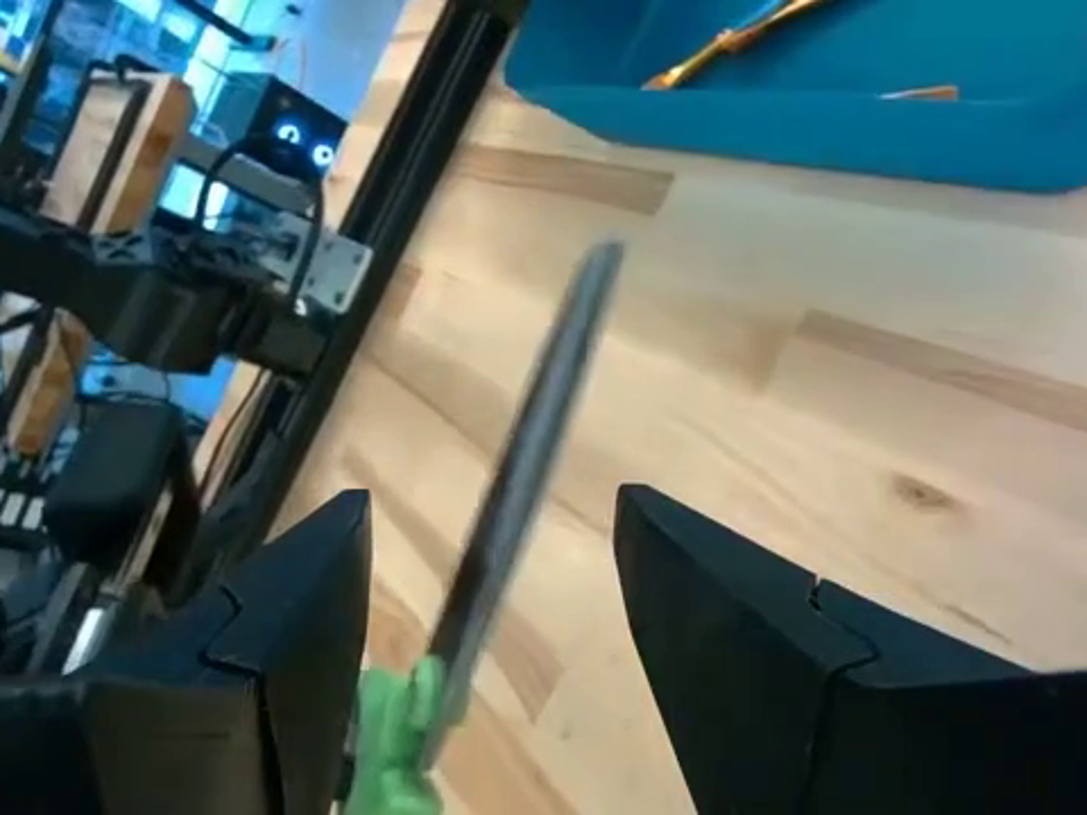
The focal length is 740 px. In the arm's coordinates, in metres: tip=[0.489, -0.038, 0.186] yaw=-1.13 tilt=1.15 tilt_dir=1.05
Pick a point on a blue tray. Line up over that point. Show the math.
Blue tray: pixel (589, 57)
Where the gripper would land: (987, 652)
Error right in the image ≈ -0.079 m
Error up in the image ≈ 0.308 m
Image right, in the arm's axes = (cos(yaw), sin(yaw)) = (cos(-1.13), sin(-1.13)) = (0.427, -0.904)
Image up, in the arm's axes = (-sin(yaw), cos(yaw)) = (0.904, 0.427)
Move = error right × image right + error up × image up = -0.079 × (0.427, -0.904) + 0.308 × (0.904, 0.427) = (0.245, 0.203) m
New position = tip + move = (0.489, -0.038) + (0.245, 0.203) = (0.734, 0.165) m
Distance to move = √(0.245² + 0.203²) = 0.318 m
Lined up before moving (within 0.02 m)? 0.318 ≥ 0.02, so no
